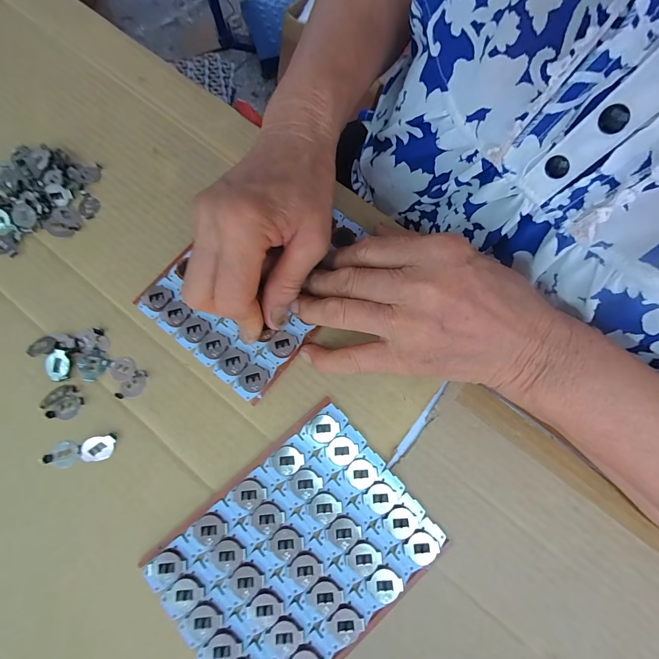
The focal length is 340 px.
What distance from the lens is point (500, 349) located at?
18.3 cm

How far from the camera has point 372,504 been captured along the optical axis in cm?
20.8

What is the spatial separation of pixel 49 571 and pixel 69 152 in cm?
29.8

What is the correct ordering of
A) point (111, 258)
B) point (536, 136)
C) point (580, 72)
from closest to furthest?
point (580, 72)
point (536, 136)
point (111, 258)

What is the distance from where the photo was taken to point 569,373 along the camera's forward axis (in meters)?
0.178

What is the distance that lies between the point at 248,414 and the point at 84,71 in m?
0.333

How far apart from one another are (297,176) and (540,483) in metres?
0.239

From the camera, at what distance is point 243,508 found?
20.6 cm

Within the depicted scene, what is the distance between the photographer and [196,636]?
192 millimetres

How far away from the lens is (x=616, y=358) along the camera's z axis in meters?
0.177

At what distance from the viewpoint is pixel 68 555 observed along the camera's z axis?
0.206 metres

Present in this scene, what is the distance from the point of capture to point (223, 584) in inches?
7.87

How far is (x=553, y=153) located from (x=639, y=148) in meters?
0.035

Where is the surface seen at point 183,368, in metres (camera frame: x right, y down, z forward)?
(-0.101, 0.027, 0.232)

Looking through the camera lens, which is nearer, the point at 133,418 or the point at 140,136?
the point at 133,418

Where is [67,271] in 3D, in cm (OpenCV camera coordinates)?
(-19.4, -4.3, 24.8)

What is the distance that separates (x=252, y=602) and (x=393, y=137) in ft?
1.051

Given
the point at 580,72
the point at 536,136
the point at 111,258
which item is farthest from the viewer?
the point at 111,258

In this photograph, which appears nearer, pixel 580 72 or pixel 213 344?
pixel 580 72

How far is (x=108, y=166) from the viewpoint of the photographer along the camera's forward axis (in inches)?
10.58

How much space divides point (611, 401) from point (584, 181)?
112 mm

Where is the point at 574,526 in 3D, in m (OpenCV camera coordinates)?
(0.152, 0.122, 0.208)

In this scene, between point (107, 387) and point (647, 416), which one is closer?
point (647, 416)
